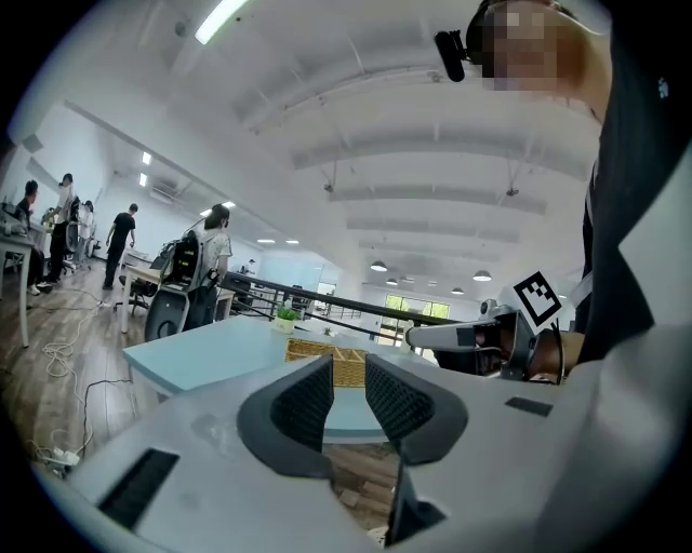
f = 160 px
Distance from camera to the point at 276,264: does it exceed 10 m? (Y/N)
N
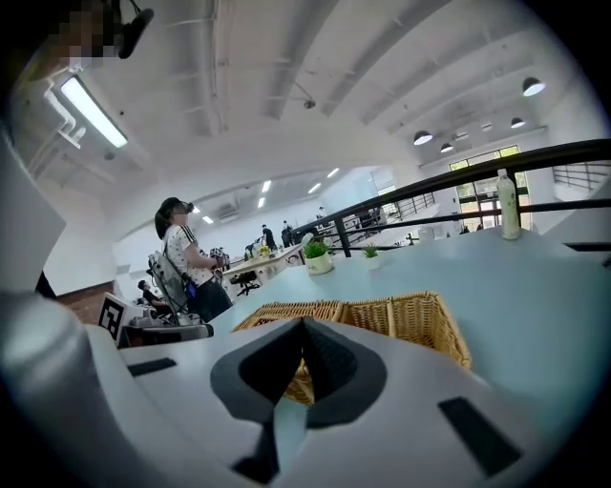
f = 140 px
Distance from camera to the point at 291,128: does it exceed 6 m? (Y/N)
N
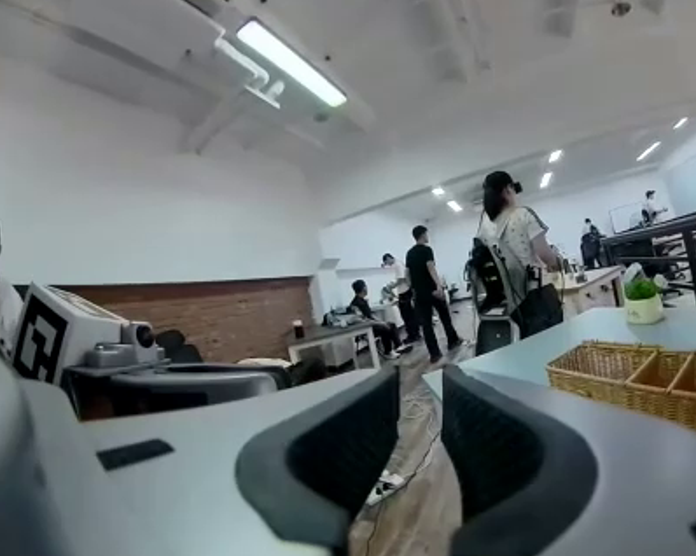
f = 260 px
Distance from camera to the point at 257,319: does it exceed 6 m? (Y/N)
N
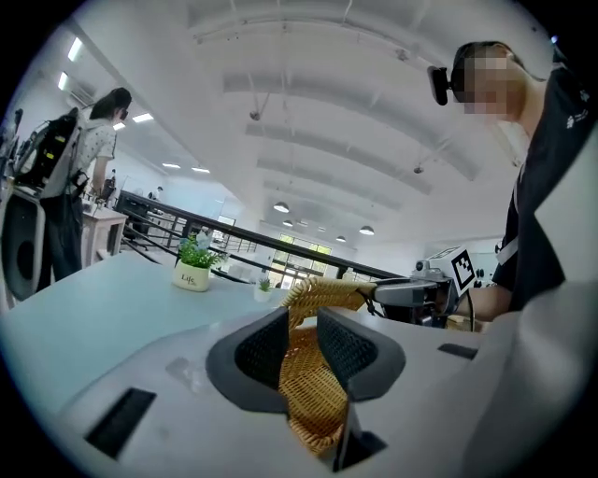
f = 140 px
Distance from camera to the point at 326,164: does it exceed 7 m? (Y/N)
N
